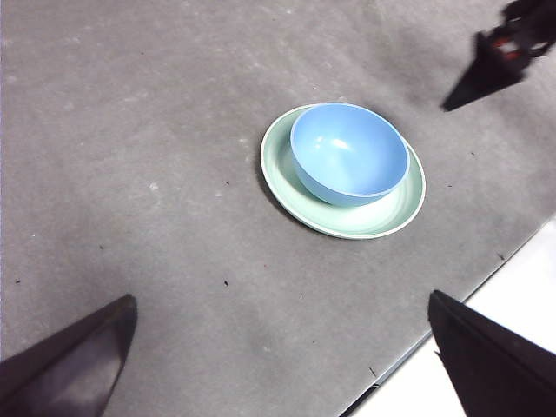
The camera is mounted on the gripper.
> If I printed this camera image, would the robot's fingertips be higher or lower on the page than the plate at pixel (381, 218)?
Lower
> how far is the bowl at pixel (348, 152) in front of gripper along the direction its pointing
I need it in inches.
15.2 in
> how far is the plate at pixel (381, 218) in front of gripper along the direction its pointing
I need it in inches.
12.5 in
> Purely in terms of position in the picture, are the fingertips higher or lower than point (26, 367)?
Higher
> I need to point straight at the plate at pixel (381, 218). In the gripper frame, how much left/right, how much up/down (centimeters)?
Right by 11.1 cm, down by 9.9 cm
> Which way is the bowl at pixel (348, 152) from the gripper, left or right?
Right
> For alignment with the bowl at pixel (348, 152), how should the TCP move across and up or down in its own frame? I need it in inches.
Right by 3.1 in, down by 1.4 in
